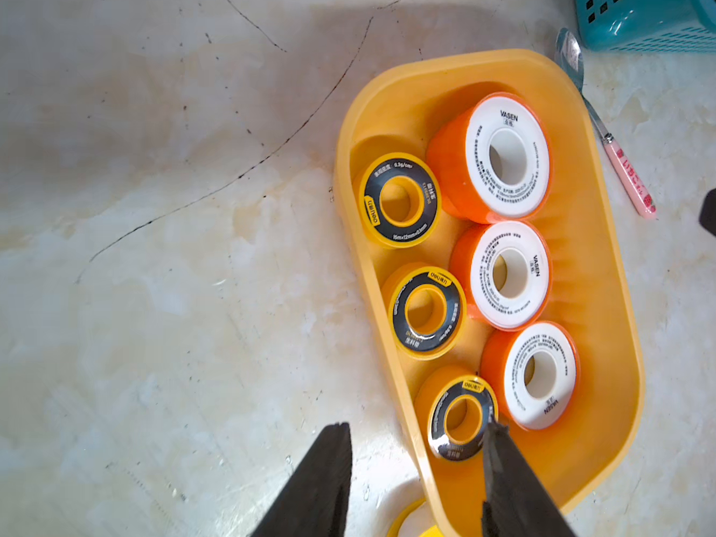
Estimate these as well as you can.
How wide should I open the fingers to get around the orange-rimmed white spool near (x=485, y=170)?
Around 2.8 inches across.
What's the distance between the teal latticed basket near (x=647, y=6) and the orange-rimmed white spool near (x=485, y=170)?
It's about 6.9 inches.
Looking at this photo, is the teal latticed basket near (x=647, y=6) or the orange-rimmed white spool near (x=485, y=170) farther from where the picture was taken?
The teal latticed basket is the more distant one.
